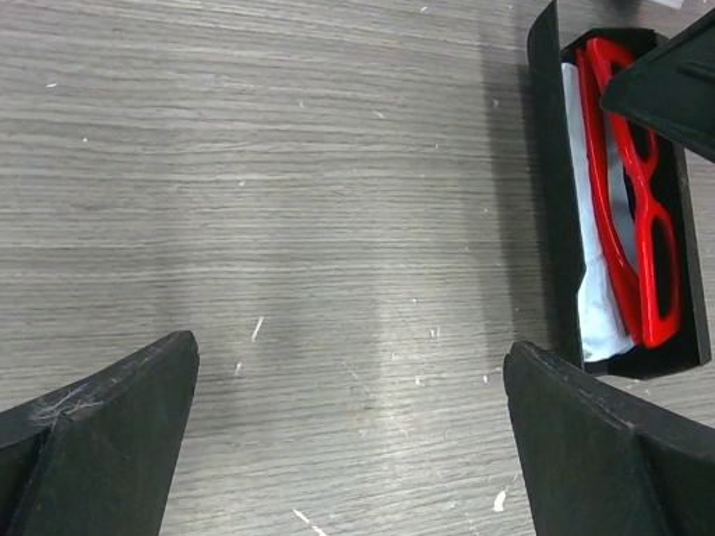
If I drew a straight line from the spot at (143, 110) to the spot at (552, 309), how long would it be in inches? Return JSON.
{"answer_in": 7.9}
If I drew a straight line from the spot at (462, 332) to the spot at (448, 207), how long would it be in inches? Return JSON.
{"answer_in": 2.3}
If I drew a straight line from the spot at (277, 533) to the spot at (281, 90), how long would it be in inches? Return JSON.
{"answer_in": 7.0}
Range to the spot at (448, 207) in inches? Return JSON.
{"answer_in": 9.8}
